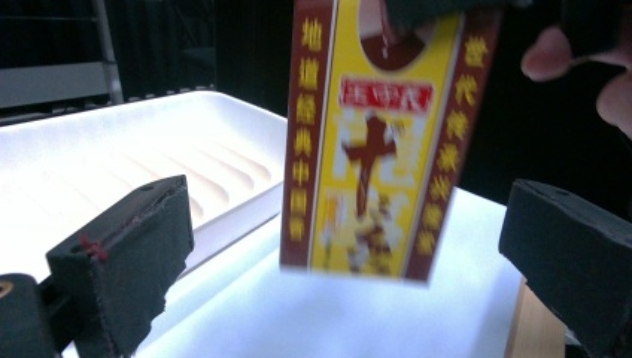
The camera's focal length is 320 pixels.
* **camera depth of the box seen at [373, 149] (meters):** 0.107
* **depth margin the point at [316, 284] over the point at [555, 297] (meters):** 0.193
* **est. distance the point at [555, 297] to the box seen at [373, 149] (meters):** 0.061
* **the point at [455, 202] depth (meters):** 0.404
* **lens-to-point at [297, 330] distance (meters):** 0.230
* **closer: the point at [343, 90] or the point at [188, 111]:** point at [343, 90]
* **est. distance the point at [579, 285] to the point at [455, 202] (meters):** 0.357
